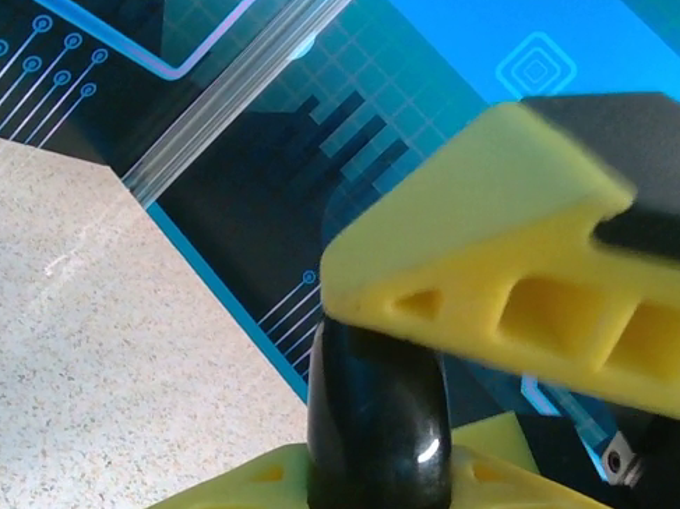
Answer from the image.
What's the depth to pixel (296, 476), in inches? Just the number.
3.0
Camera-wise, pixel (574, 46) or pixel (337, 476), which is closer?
pixel (337, 476)
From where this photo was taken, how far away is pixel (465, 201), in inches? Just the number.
2.6
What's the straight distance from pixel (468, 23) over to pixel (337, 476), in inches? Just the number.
27.9
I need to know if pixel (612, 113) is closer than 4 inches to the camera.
Yes
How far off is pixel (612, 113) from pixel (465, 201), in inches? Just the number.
1.2
